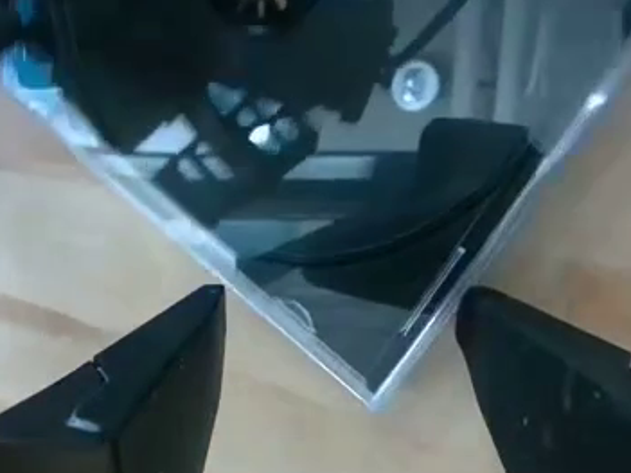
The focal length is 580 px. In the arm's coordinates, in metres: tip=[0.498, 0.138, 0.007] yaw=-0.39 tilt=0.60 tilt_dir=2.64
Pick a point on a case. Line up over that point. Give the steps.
Case: at (382, 385)
Going straight down, the gripper lands at: (379, 305)
Error right in the picture ~ 0.001 m
Error up in the picture ~ -0.018 m
Picture right, in the arm's axes = (cos(yaw), sin(yaw)) = (cos(-0.39), sin(-0.39)) = (0.925, -0.380)
Picture up, in the arm's axes = (-sin(yaw), cos(yaw)) = (0.380, 0.925)
Move = error right * picture right + error up * picture up = 0.001 * (0.925, -0.380) + (-0.018) * (0.380, 0.925) = (-0.006, -0.017) m
Target = tip + move = (0.498, 0.138) + (-0.006, -0.017) = (0.492, 0.121) m
Length of the move = sqrt((-0.006)**2 + (-0.017)**2) = 0.018 m
Lined up to begin with (within 0.02 m)? 0.018 < 0.02, so yes
